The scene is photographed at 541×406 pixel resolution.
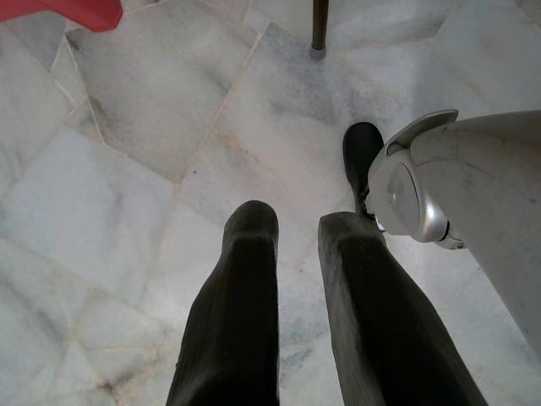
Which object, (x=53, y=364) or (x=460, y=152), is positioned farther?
(x=53, y=364)

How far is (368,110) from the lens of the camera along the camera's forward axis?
59.8cm

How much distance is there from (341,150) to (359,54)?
0.17 m

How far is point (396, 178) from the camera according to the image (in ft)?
0.97

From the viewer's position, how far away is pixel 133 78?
625 millimetres

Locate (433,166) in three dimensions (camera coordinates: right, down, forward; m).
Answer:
(0.101, -0.025, 0.219)

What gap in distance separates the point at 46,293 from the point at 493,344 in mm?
916

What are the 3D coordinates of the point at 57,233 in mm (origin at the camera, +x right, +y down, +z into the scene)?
(-453, 58, 702)

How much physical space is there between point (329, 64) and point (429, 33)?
171 mm

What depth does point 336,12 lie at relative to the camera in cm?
57.0

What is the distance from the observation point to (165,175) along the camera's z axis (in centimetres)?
65.4

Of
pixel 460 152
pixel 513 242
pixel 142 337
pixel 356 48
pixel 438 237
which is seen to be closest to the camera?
pixel 513 242

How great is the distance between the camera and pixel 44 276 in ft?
2.38

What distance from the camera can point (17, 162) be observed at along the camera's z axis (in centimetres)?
68.0

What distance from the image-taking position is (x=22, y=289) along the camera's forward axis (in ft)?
2.42

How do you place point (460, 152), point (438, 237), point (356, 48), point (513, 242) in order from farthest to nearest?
point (356, 48) → point (438, 237) → point (460, 152) → point (513, 242)

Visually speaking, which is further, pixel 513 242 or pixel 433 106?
pixel 433 106

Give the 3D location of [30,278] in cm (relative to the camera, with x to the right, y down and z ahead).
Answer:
(-53.1, 15.7, 73.1)

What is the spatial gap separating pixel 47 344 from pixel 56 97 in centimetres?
54.0

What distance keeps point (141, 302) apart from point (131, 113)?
0.38m

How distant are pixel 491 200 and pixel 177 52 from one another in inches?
23.42

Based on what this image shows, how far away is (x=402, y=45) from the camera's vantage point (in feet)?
1.87

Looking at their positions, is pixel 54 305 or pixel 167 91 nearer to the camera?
pixel 167 91
